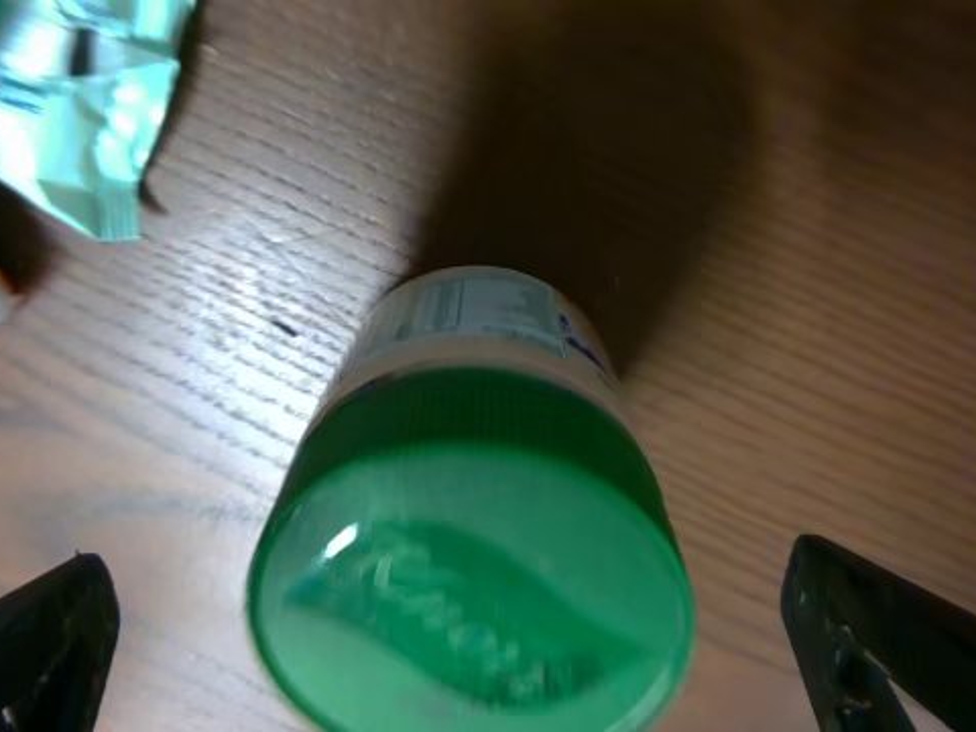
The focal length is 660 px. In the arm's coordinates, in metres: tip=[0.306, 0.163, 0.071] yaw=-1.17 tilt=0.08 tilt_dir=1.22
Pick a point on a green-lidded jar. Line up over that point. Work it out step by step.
Green-lidded jar: at (470, 600)
Going straight down, the gripper lands at: (433, 605)
Error right in the image: about 0.006 m
Error up in the image: about 0.003 m
Image right, in the arm's axes = (cos(yaw), sin(yaw)) = (cos(-1.17), sin(-1.17)) = (0.390, -0.921)
Image up, in the arm's axes = (-sin(yaw), cos(yaw)) = (0.921, 0.390)
Move = error right * image right + error up * image up = 0.006 * (0.390, -0.921) + 0.003 * (0.921, 0.390) = (0.005, -0.004) m
New position = tip + move = (0.306, 0.163) + (0.005, -0.004) = (0.311, 0.159) m
Distance to move = sqrt(0.005^2 + (-0.004)^2) = 0.006 m
Lined up to begin with (within 0.02 m)? 0.006 < 0.02, so yes
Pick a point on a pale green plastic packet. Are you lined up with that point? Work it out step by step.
Pale green plastic packet: at (55, 125)
Going straight down, the gripper lands at: (433, 605)
Error right in the image: about -0.083 m
Error up in the image: about 0.063 m
Image right, in the arm's axes = (cos(yaw), sin(yaw)) = (cos(-1.17), sin(-1.17)) = (0.390, -0.921)
Image up, in the arm's axes = (-sin(yaw), cos(yaw)) = (0.921, 0.390)
Move = error right * image right + error up * image up = -0.083 * (0.390, -0.921) + 0.063 * (0.921, 0.390) = (0.026, 0.101) m
New position = tip + move = (0.306, 0.163) + (0.026, 0.101) = (0.332, 0.264) m
Distance to move = sqrt(0.026^2 + 0.101^2) = 0.104 m
Lined up (within 0.02 m)? 0.104 >= 0.02, so no
